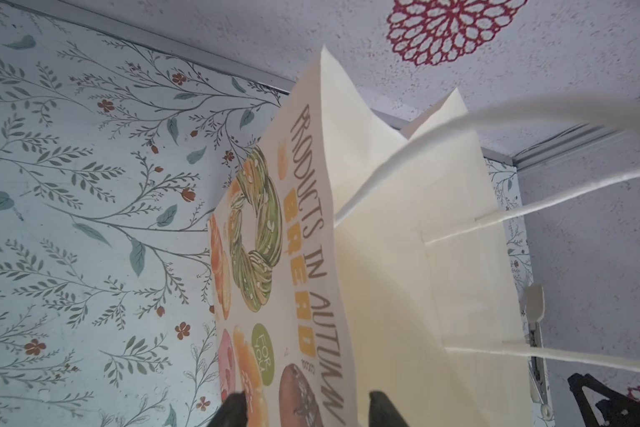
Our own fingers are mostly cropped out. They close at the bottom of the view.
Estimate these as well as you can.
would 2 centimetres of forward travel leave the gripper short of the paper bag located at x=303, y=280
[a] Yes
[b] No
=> a
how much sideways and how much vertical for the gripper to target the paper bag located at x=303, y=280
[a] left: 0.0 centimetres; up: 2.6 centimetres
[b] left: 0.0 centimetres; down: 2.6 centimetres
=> a
